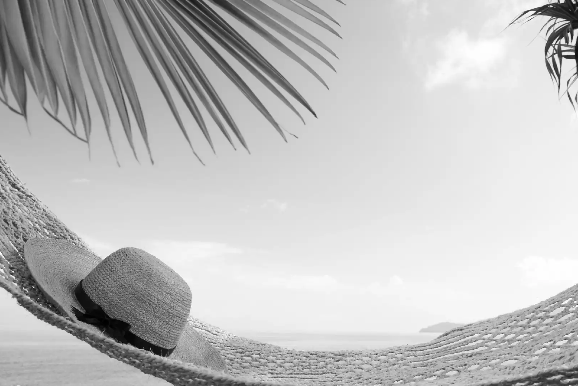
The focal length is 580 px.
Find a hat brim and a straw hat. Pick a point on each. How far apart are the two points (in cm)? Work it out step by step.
Hat brim: at (73, 269), depth ≈ 100.8 cm
Straw hat: at (122, 298), depth ≈ 91.6 cm
Gap across the image ≈ 11.9 cm
Depth gap = 100.8 - 91.6 = 9.2 cm
Total distance = √(gap across the image² + depth gap²) = √(11.9² + 9.2²) = 15.0 cm
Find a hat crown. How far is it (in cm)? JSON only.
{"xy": [141, 294], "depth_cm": 92.7}
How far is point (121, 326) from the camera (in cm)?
90.1
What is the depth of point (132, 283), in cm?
92.9
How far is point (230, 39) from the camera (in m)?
0.50
